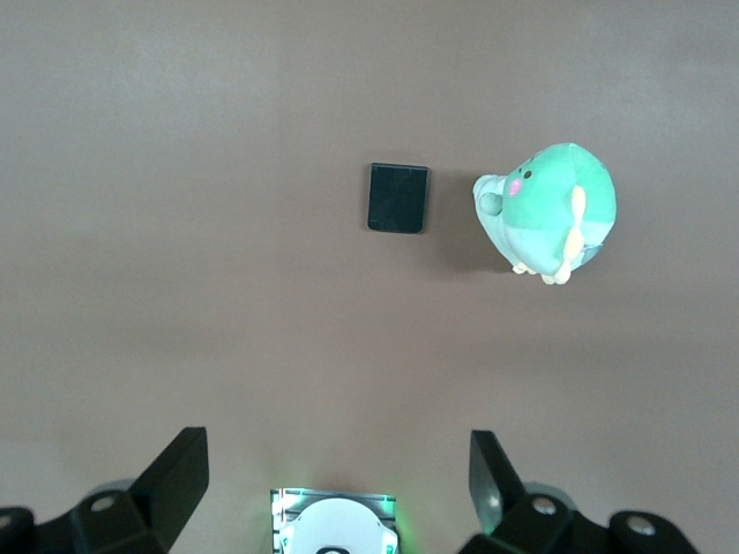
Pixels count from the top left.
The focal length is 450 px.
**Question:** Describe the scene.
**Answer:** A mint-green plush toy with a pale ridge lies on a plain, smooth surface beside a small dark rectangular object. Black gripper parts reach in from the lower corners, and a white device with a greenish glow sits at the bottom edge between them.

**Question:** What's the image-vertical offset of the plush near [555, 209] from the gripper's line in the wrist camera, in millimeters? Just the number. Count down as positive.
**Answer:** -94

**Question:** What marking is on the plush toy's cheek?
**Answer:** It has a pink oval patch on its cheek.

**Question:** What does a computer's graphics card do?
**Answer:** It processes and produces the images shown on the display.

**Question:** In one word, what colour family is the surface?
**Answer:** Grey

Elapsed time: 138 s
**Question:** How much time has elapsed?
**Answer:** 138 seconds have elapsed.

